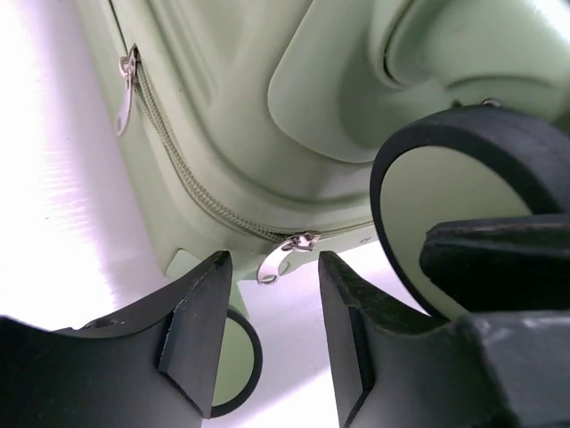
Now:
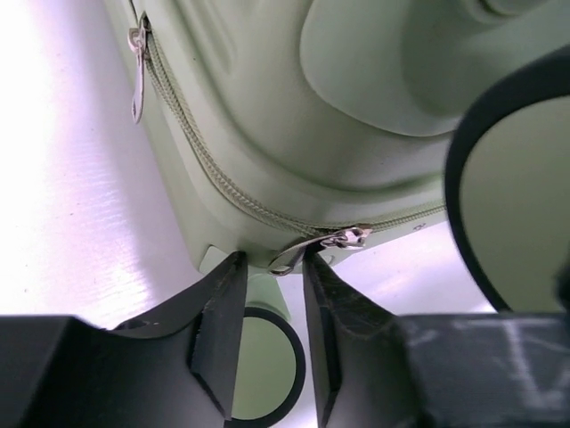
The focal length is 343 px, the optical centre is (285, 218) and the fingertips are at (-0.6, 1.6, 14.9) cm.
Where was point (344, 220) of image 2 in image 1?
[298, 226]
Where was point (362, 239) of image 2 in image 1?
[313, 243]
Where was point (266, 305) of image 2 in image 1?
[231, 304]
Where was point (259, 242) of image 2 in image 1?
[227, 246]
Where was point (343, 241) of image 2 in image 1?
[297, 244]
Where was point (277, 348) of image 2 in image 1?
[235, 343]
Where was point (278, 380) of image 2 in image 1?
[234, 374]
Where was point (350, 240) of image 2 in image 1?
[303, 244]
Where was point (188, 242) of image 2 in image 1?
[156, 247]
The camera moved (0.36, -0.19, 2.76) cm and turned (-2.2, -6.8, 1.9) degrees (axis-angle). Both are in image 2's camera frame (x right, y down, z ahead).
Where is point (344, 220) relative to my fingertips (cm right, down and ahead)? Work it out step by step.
Same point in image 1: (298, 226)
Lens distortion: small
Without the rotation = (298, 226) rotated by (2.2, 6.8, -1.9) degrees = (339, 212)
Shift in y = 212 - 220 = -8 px, too small to triangulate
Estimated depth ≈ 12.0 cm
Right of the camera = (x - centre x) × depth / focal length = (344 - 285) × 12.0 / 343 = 2.1 cm
Down from the camera = (y - centre y) × depth / focal length = (220 - 218) × 12.0 / 343 = 0.1 cm
From the fingertips = (right, down, depth) - fingertips = (2.1, 0.1, 12.0) - (-0.6, 1.6, 14.9) = (2.7, -1.5, -2.9) cm
If I closed now, would that point be between the fingertips? no
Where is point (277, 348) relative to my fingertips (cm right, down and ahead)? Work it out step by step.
Same point in image 1: (235, 343)
Lens distortion: small
Without the rotation = (235, 343) rotated by (2.2, 6.8, -1.9) degrees = (280, 328)
Shift in y = 328 - 348 = -20 px
Pixels from centre = 328 - 218 = 110 px
Depth = (focal length × move down - pixels from centre × move ahead) / shift = (343 × (-0.19) - 110 × 2.76) / (-20) = (-65.17 - 303.6) / (-20) = -368.77 / (-20) = 18.4 cm
Right of the camera = (x - centre x) × depth / focal length = (277 - 285) × 18.4 / 343 = -0.4 cm
Down from the camera = (y - centre y) × depth / focal length = (348 - 218) × 18.4 / 343 = 7.0 cm
From the fingertips = (right, down, depth) - fingertips = (-0.4, 7.0, 18.4) - (-0.6, 1.6, 14.9) = (0.2, 5.4, 3.5) cm
If I closed now, would that point be between the fingertips? no
